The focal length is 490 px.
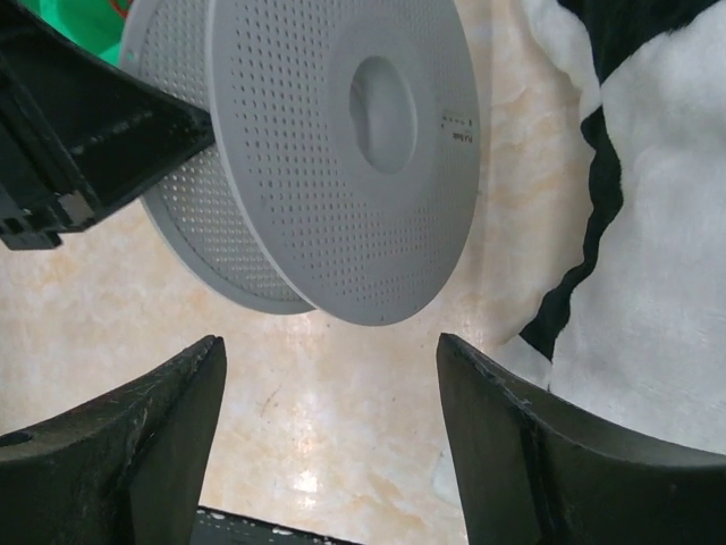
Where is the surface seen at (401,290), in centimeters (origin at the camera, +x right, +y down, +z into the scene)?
(1.8, 0.9, 24.1)

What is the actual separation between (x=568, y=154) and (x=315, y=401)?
9.61 inches

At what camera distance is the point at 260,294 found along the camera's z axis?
24.1 centimetres

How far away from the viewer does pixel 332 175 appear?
0.199 metres

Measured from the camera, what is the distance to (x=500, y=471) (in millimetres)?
94

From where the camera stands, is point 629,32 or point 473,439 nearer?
point 473,439

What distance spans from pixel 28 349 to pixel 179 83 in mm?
445

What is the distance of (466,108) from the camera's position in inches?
10.98

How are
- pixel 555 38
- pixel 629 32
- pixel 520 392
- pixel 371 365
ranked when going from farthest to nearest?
pixel 371 365, pixel 555 38, pixel 629 32, pixel 520 392

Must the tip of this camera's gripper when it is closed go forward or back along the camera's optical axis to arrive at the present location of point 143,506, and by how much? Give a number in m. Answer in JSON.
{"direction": "back", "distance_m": 0.065}

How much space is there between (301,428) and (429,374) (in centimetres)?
11.2

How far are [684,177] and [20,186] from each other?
8.00 inches

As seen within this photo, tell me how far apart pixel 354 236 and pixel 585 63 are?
0.509 feet

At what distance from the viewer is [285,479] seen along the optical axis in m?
0.378

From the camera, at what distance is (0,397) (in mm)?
530

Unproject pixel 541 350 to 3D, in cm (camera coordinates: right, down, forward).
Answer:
(10.0, 4.4, 28.0)

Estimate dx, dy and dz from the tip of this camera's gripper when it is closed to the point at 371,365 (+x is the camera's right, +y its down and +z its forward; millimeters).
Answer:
(16, 45, 206)

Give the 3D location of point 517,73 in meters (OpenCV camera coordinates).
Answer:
(0.100, -0.129, 0.322)

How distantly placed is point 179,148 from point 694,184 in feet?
0.620

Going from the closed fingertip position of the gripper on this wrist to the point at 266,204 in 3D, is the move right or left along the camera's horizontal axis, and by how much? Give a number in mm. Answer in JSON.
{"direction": "left", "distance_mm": 25}

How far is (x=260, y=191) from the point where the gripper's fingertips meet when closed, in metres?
0.061

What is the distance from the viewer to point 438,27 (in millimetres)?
256

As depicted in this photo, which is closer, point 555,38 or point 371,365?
point 555,38

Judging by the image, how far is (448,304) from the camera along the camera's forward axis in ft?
1.092

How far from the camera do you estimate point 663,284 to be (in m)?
0.159

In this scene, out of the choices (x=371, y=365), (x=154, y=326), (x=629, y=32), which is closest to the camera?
(x=629, y=32)

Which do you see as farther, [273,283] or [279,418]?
[279,418]
